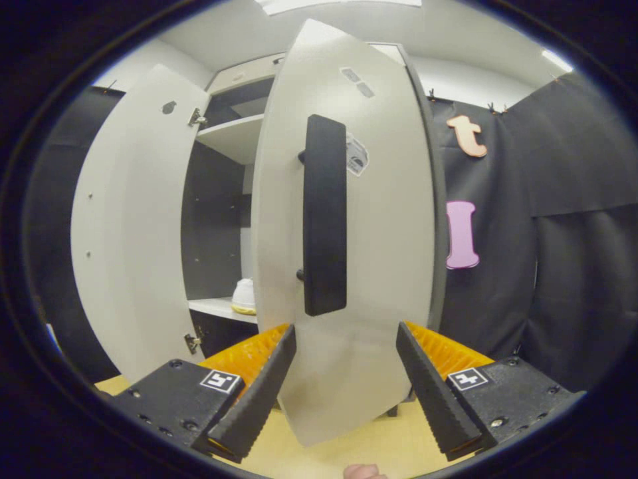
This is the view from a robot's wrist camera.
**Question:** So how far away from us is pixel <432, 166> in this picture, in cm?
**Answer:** ~28.1 cm

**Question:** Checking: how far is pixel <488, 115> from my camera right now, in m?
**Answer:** ~0.685 m

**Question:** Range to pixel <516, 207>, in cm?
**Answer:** ~64.3 cm

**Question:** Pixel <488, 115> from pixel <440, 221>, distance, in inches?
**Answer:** ~44.8 in

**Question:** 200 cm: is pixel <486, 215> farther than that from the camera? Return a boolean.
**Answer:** False

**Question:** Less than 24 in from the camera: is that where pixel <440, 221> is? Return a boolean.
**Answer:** True

